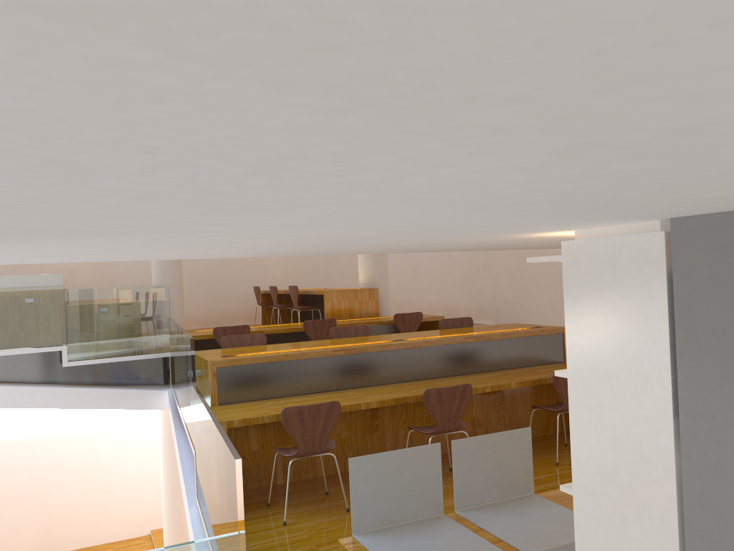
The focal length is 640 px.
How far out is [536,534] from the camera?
2659mm

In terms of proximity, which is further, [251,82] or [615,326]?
[615,326]

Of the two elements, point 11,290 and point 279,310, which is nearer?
point 11,290

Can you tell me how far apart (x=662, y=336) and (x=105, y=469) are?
10.6 m

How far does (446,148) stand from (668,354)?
1.17m

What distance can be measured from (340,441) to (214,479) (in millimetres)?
1638

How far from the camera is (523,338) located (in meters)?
5.51

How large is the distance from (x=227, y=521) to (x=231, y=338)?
2.69m

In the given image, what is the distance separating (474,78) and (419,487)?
2759 millimetres

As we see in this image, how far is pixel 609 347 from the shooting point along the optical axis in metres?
1.63

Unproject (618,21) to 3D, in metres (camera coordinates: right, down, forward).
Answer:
(0.11, -0.11, 0.27)

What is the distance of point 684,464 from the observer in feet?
4.72

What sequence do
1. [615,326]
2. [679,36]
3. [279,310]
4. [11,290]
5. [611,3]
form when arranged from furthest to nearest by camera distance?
[279,310], [11,290], [615,326], [679,36], [611,3]

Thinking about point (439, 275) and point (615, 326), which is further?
point (439, 275)

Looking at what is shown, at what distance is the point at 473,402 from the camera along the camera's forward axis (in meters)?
5.23

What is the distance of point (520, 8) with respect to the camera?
0.25 m

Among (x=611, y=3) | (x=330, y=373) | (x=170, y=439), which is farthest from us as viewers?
(x=170, y=439)

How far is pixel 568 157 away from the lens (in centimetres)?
59

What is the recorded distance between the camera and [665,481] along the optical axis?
4.89 ft

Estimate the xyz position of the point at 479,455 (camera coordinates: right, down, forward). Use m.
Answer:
(0.53, 0.85, 3.01)

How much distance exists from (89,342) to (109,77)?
7244 mm

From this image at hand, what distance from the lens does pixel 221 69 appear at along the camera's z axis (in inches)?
12.0

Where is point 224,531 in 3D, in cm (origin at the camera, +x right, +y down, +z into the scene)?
(-65, 116, 289)
